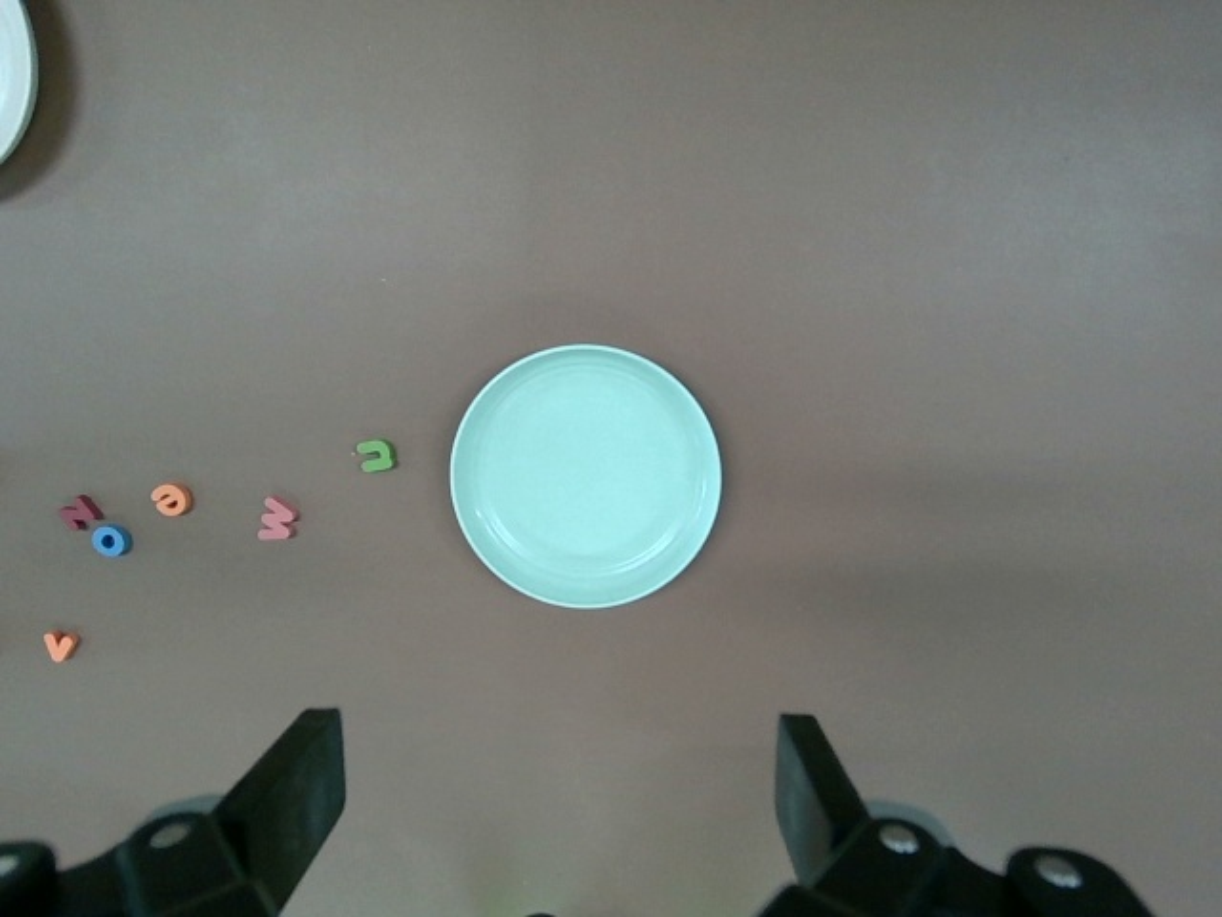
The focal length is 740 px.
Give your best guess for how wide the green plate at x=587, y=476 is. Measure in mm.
My estimate is 200 mm.
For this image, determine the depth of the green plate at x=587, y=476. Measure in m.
The depth is 0.560 m.
